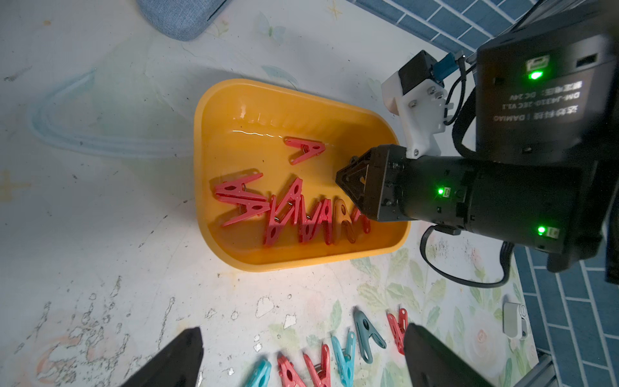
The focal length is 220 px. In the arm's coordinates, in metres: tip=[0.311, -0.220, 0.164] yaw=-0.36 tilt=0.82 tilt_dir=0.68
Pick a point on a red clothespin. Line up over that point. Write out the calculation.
Red clothespin: pixel (312, 148)
Spot straight below the gripper: (233, 287)
Error right in the image ≈ 0.091 m
Error up in the image ≈ 0.162 m
Image right, in the arm's axes = (cos(yaw), sin(yaw)) = (cos(-0.36), sin(-0.36)) = (0.936, -0.352)
Image up, in the arm's axes = (-sin(yaw), cos(yaw)) = (0.352, 0.936)
Move = error right × image right + error up × image up = 0.091 × (0.936, -0.352) + 0.162 × (0.352, 0.936) = (0.142, 0.120) m
New position = tip + move = (0.311, -0.220) + (0.142, 0.120) = (0.453, -0.100) m
Length of the move = √(0.142² + 0.120²) = 0.186 m
Lined up already (within 0.02 m)? 0.186 ≥ 0.02, so no
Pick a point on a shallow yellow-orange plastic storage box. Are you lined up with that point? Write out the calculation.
Shallow yellow-orange plastic storage box: pixel (248, 113)
Spot straight below the gripper: (233, 287)
Error right in the image ≈ 0.000 m
Error up in the image ≈ 0.174 m
Image right, in the arm's axes = (cos(yaw), sin(yaw)) = (cos(-0.36), sin(-0.36)) = (0.936, -0.352)
Image up, in the arm's axes = (-sin(yaw), cos(yaw)) = (0.352, 0.936)
Move = error right × image right + error up × image up = 0.000 × (0.936, -0.352) + 0.174 × (0.352, 0.936) = (0.061, 0.163) m
New position = tip + move = (0.311, -0.220) + (0.061, 0.163) = (0.372, -0.057) m
Length of the move = √(0.061² + 0.163²) = 0.174 m
Lined up (within 0.02 m)? 0.174 ≥ 0.02, so no
